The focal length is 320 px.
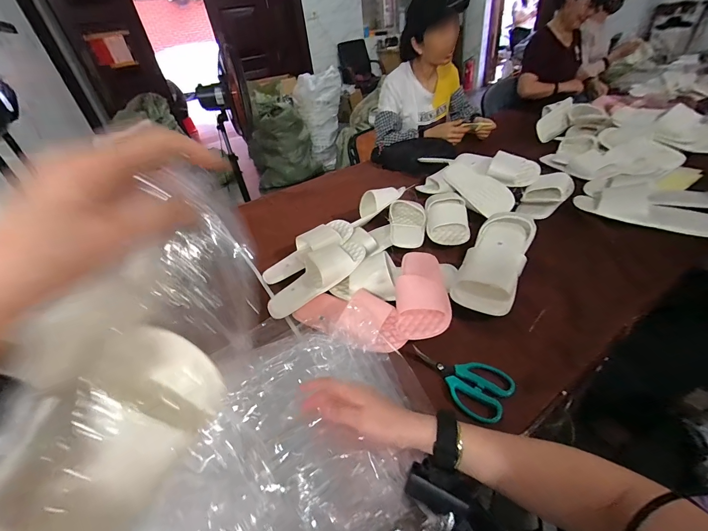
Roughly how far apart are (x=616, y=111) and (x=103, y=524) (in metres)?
1.713

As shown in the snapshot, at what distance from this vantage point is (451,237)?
738 mm

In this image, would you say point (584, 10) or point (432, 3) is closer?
point (432, 3)

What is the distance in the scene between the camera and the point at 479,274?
62.5 cm

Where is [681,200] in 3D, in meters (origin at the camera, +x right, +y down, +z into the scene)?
(0.779, -0.155, 0.759)

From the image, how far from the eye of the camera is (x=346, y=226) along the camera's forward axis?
745mm

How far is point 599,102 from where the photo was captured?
1911 millimetres

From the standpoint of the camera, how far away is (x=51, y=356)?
7.64 inches

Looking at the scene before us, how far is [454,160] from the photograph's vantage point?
0.978m

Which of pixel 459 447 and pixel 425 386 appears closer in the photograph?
pixel 459 447

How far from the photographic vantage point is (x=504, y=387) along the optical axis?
46.7cm

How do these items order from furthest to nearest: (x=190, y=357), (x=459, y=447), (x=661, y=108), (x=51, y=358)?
(x=661, y=108) → (x=459, y=447) → (x=190, y=357) → (x=51, y=358)

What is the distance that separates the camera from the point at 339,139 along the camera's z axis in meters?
2.431

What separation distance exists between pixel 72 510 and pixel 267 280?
552 mm

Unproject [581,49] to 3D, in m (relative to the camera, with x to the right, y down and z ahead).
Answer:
(1.379, -1.314, 1.939)

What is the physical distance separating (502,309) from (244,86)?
80.73 inches

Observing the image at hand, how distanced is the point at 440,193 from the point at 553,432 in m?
0.677

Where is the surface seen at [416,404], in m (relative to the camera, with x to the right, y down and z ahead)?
(0.089, 0.200, 0.459)

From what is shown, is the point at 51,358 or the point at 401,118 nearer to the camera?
the point at 51,358

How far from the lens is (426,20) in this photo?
1158 mm

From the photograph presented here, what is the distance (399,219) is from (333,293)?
29.6cm

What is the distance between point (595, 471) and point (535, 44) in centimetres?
256.4

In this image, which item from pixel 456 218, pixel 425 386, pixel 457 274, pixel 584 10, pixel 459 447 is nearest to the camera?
pixel 459 447
